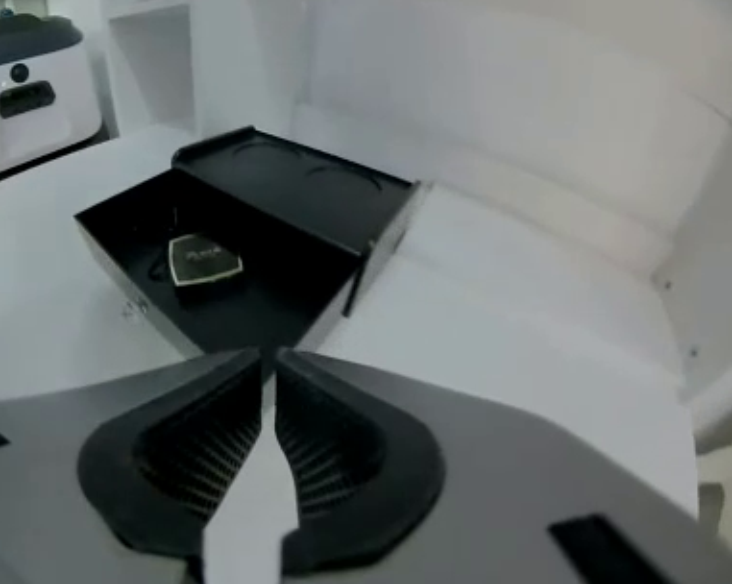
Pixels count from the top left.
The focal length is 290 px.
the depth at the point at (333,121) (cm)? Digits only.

44.5

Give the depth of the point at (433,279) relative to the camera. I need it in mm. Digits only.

316

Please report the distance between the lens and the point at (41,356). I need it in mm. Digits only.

138

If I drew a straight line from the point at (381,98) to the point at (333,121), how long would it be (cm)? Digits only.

9.6

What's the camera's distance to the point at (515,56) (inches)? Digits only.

11.9

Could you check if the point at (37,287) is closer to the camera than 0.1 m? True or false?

False.

